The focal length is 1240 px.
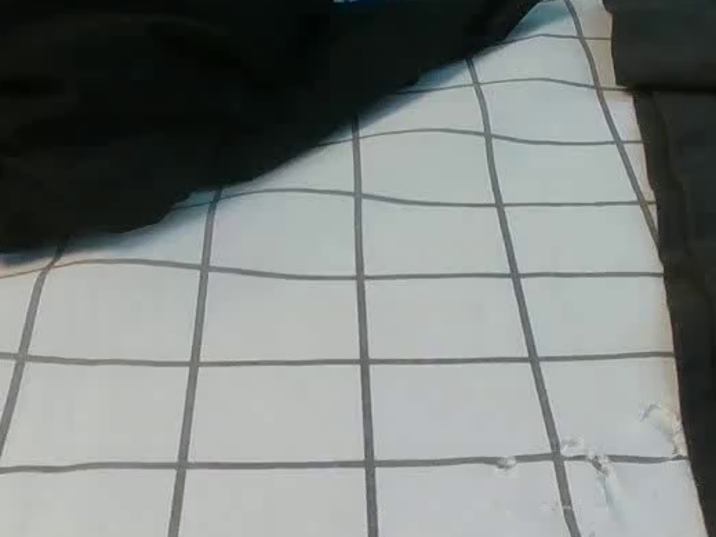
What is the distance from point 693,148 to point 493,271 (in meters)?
0.106

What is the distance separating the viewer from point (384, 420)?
1.093 ft

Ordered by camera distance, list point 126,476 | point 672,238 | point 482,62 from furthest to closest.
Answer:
point 482,62 → point 672,238 → point 126,476

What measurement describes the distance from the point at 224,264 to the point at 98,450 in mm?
86

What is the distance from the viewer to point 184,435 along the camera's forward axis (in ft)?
1.077

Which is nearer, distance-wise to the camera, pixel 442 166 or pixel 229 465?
pixel 229 465

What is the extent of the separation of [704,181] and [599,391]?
0.388 feet

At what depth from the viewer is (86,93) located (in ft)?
1.255

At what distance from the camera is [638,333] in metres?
0.363

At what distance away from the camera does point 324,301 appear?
375 mm

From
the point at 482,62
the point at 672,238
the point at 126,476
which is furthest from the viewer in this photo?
the point at 482,62

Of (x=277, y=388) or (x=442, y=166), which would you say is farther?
(x=442, y=166)

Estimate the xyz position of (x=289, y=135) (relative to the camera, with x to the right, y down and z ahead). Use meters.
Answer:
(-0.025, -0.047, 0.441)

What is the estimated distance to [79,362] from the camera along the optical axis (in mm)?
353

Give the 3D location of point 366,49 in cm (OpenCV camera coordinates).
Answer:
(0.3, -8.5, 48.2)

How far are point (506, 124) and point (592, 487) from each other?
18.3 cm

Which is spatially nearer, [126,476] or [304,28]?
[126,476]

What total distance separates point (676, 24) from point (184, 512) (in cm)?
29.9

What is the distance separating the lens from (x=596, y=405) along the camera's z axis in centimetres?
33.8

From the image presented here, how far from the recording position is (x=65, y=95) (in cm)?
38.1

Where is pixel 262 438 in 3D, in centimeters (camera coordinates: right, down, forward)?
(-2.5, 4.4, 32.7)

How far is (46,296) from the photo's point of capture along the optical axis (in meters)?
0.378

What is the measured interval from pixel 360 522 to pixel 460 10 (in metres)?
0.267
